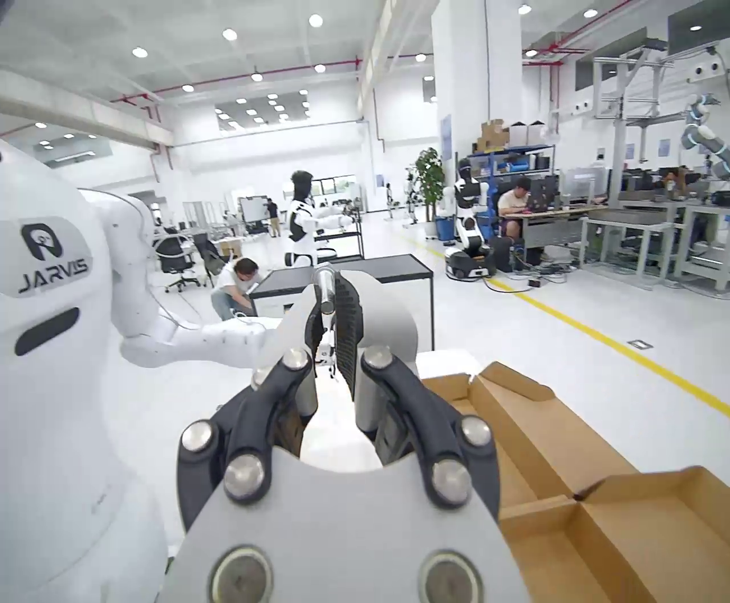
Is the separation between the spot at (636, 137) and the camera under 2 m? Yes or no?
no
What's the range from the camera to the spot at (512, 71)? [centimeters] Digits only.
356.3
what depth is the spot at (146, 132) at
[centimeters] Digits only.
547.7
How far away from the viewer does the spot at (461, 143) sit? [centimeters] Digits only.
389.9
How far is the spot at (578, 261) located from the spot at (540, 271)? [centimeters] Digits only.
57.4
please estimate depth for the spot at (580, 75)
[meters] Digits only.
4.434
